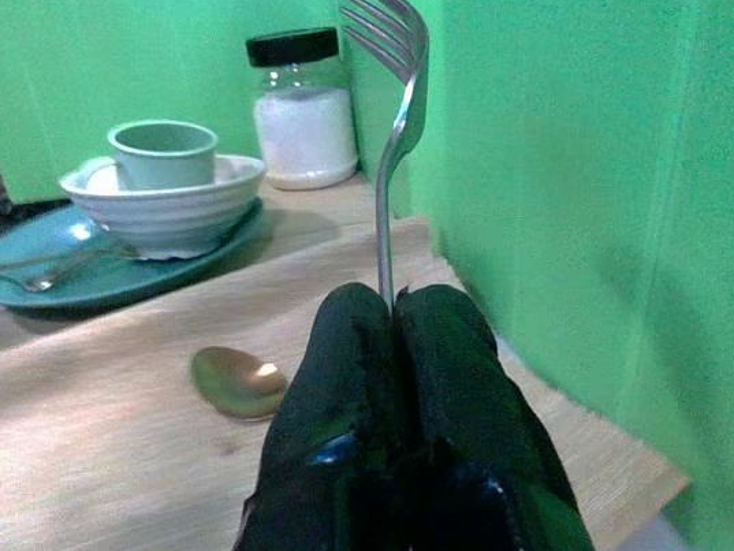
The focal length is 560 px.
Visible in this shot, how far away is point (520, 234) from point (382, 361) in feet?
0.587

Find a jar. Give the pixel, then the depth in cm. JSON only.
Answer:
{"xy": [304, 107], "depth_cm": 53.2}

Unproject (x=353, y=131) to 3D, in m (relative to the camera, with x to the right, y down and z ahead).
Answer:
(-0.014, -0.148, 0.571)

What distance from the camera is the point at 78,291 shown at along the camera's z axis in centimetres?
38.2

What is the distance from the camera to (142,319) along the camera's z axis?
1.075 ft

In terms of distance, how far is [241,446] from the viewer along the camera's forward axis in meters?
0.243

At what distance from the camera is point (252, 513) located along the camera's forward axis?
61 millimetres

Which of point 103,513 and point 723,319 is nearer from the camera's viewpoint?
point 723,319

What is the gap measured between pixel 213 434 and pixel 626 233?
7.48 inches

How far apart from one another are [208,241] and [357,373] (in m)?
0.377

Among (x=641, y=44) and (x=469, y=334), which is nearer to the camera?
(x=469, y=334)

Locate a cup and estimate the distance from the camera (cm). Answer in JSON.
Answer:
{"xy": [163, 153], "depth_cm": 39.3}

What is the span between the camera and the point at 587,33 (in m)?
0.167

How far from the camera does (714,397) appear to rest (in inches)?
6.16

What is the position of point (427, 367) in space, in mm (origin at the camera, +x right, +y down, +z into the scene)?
(8, 12, 72)

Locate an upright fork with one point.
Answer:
(414, 101)

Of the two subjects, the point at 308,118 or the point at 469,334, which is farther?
the point at 308,118

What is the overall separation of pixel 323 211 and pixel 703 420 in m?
0.358

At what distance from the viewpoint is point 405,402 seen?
0.071 m

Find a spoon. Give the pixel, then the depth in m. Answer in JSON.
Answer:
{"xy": [237, 383], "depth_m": 0.280}

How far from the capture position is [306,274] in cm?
35.9

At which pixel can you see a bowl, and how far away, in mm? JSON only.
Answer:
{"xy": [167, 204], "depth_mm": 375}
